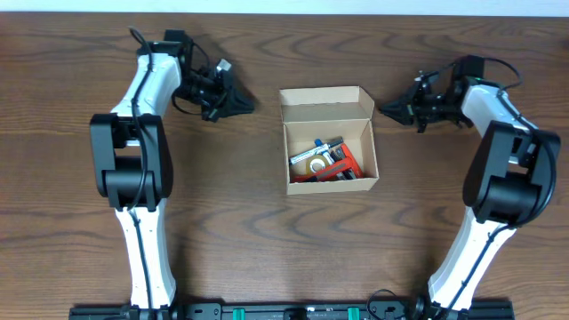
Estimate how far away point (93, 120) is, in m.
0.551
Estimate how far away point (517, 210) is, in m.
0.559
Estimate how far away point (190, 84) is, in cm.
79.6
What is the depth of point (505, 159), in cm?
55.1
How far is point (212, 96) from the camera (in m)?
0.823
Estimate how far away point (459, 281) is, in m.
0.646
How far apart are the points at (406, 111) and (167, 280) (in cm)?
58.3
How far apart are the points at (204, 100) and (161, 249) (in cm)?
31.3
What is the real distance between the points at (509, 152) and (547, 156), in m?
0.049
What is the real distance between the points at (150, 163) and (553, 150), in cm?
54.6
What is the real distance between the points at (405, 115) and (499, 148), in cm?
34.0
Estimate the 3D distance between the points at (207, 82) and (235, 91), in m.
0.074
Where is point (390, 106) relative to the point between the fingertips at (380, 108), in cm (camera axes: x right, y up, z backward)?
2.1, 0.5, 0.7
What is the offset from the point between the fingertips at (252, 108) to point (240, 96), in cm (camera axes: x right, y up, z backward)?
-2.3, 2.3, 2.0
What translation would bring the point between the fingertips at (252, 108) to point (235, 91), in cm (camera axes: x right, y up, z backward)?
-3.4, 3.3, 2.8
